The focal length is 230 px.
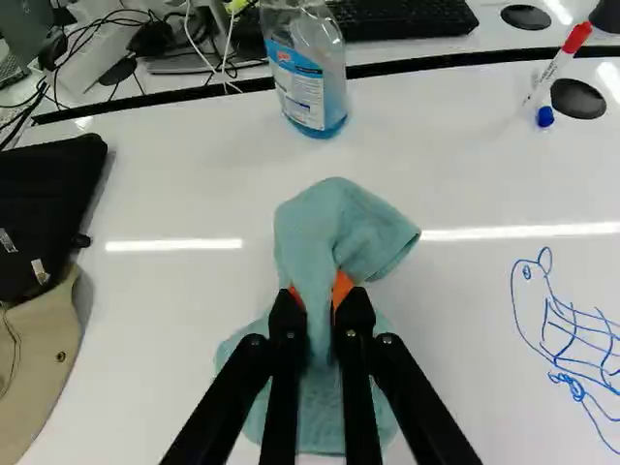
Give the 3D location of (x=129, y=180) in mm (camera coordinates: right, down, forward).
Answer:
(-303, -96, 367)

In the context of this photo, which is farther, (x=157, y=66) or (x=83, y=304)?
(x=157, y=66)

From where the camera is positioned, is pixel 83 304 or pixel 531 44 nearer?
pixel 83 304

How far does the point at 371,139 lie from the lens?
0.35 meters

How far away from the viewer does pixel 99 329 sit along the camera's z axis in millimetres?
280

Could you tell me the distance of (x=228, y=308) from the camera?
0.900 ft

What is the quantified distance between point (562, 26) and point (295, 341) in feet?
2.30

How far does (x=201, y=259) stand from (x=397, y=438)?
290 millimetres

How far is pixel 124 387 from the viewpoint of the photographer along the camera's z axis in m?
0.25

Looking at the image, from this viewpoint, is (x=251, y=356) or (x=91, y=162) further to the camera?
(x=91, y=162)

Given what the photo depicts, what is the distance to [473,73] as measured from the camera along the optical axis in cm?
37.8

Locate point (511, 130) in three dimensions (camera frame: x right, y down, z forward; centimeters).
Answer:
(27.8, -15.9, 32.7)

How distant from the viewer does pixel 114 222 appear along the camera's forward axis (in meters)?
0.34

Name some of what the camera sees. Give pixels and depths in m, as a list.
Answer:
- red-capped marker (562,59): 0.259 m
- spray bottle (309,72): 0.267 m
- towel (334,222): 0.144 m

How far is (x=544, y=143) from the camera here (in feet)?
1.02

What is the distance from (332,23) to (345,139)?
0.14 metres

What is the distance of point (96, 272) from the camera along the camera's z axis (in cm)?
31.1

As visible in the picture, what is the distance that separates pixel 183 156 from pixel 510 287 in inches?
19.04
